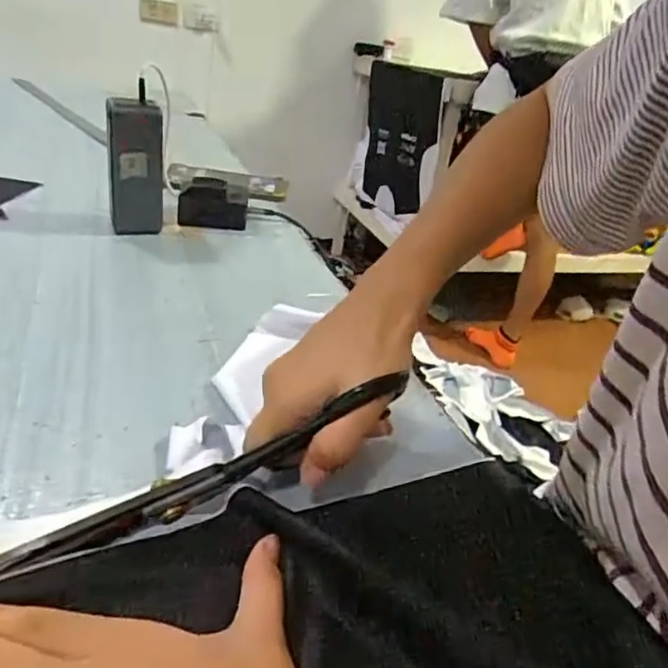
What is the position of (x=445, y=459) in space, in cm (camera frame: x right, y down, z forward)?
(6.9, 7.6, 36.7)

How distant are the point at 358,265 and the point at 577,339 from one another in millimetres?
827

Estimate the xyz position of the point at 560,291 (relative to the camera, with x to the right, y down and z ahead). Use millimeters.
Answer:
(848, -161, 2166)

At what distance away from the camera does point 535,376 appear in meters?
1.75

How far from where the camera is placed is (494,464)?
0.37 meters

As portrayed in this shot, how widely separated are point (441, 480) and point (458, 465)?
1.8 centimetres

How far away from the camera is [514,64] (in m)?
1.47

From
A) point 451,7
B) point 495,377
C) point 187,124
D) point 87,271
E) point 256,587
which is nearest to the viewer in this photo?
point 256,587

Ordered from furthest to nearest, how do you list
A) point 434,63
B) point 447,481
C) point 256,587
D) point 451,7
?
point 434,63
point 451,7
point 447,481
point 256,587

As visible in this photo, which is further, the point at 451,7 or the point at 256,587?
the point at 451,7

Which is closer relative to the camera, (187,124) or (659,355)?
(659,355)

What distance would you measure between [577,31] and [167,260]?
4.295ft

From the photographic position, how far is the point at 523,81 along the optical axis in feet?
4.92

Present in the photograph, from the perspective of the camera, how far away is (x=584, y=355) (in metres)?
1.77

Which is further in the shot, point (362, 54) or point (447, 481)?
point (362, 54)

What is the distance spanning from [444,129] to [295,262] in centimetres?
117.2

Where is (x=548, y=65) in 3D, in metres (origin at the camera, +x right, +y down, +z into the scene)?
(0.549, -0.686, 1.427)

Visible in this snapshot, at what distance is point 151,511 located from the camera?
10.79 inches

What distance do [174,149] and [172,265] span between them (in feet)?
2.49

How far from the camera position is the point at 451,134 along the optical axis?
63.78 inches

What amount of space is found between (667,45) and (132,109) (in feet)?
1.51

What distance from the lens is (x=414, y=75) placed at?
1782mm

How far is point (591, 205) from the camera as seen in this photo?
12.50 inches
